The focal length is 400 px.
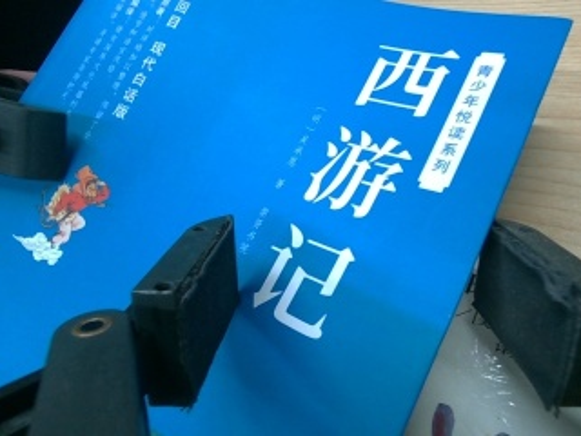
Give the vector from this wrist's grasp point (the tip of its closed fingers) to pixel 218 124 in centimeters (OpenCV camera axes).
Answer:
(-4.2, -3.7, 2.1)

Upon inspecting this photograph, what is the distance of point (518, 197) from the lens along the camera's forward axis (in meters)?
0.129

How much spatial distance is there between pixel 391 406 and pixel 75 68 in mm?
183

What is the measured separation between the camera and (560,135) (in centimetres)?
13.2

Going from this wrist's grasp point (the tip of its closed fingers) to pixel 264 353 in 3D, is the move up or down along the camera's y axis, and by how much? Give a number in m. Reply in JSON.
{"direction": "down", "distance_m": 0.026}

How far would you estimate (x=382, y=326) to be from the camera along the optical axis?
0.086 meters

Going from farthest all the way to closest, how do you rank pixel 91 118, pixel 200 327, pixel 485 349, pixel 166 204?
pixel 91 118 → pixel 166 204 → pixel 485 349 → pixel 200 327

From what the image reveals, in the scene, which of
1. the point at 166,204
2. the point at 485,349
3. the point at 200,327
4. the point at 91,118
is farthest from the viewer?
the point at 91,118

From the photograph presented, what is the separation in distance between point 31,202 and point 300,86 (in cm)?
11.5

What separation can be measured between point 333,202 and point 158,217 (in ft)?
0.189

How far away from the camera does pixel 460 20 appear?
0.349 feet

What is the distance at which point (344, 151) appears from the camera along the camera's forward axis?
105 mm

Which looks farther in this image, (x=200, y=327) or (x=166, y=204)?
(x=166, y=204)

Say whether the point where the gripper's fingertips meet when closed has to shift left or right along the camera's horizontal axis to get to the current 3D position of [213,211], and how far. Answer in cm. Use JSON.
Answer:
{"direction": "left", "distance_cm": 4.1}

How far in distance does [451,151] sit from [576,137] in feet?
0.235

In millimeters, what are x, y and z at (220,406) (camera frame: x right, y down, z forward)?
(-16, 44, 94)

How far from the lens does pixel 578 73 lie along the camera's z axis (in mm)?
141

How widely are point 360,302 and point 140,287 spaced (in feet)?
0.154

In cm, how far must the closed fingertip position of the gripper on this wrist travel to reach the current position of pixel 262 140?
4.1

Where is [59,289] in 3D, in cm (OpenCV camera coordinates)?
(-7.3, 2.3, 13.1)

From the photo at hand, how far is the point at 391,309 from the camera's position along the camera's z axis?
86mm

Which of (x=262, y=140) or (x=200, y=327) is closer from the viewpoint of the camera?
(x=200, y=327)

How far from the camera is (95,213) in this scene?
5.85 inches

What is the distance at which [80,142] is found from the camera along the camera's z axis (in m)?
0.162

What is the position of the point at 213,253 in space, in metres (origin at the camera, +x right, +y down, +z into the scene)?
(-0.015, 0.007, 0.081)

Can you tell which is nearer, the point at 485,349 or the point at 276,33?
the point at 485,349

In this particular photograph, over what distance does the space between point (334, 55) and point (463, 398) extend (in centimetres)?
10.5
